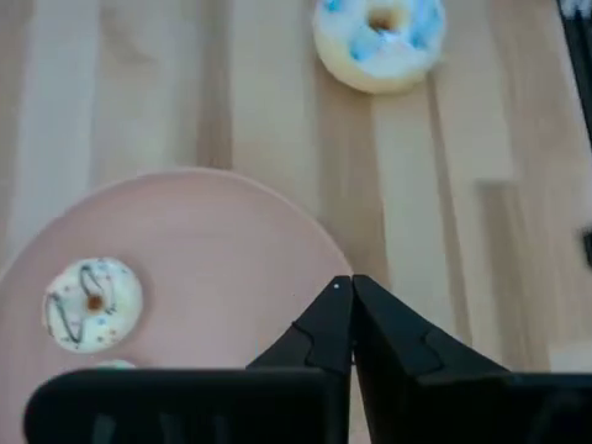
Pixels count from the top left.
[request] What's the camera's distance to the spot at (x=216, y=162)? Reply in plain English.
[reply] The depth of the spot at (x=216, y=162) is 9.8 inches.
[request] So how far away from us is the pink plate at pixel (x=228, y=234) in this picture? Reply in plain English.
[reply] The distance between the lens and the pink plate at pixel (x=228, y=234) is 8.9 inches.
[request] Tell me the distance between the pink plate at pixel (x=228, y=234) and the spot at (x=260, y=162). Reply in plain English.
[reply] The Euclidean distance from the pink plate at pixel (x=228, y=234) to the spot at (x=260, y=162) measures 2.1 inches.
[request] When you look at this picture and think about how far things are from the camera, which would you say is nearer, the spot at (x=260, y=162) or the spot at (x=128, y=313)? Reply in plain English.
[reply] The nearer to the camera, of the spot at (x=260, y=162) and the spot at (x=128, y=313), is the spot at (x=128, y=313).
